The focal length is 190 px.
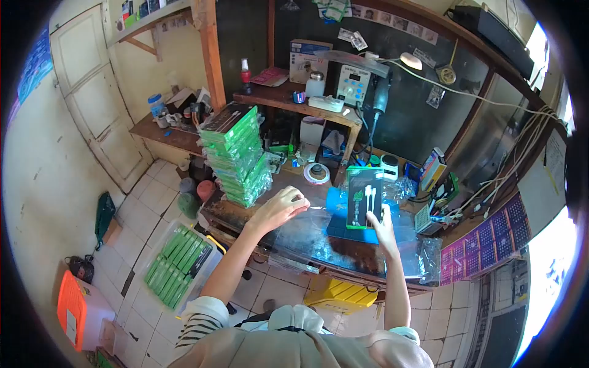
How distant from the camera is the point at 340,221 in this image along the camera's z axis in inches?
23.86

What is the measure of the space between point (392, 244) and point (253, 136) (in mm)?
488

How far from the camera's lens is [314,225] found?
600 mm

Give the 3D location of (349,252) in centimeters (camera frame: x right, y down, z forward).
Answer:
(18.4, 24.5, 55.7)

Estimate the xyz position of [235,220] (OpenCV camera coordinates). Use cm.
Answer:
(-19.4, 14.8, 60.9)

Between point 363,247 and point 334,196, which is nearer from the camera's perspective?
point 363,247

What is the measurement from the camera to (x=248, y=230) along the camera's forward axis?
0.38 meters

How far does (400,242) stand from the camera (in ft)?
1.83

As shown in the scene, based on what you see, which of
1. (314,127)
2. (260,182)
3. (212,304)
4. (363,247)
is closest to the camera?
(212,304)

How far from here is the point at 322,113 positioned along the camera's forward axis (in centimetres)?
49.6

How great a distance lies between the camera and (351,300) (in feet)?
2.37

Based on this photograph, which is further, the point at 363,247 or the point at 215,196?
the point at 215,196

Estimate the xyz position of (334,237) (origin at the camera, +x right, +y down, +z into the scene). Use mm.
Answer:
(138, 197, 588)

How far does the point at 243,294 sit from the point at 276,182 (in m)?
0.88

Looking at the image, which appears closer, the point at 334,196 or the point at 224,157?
the point at 224,157

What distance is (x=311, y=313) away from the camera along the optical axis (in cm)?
44.1

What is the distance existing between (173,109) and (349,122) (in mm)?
895

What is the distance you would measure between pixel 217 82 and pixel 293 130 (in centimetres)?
41.9

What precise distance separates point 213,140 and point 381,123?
2.812ft

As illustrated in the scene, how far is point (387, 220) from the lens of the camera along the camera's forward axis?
407mm

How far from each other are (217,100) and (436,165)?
0.83 meters

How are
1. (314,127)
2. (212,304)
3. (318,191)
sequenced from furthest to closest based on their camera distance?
(314,127), (318,191), (212,304)

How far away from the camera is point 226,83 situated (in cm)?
53.6
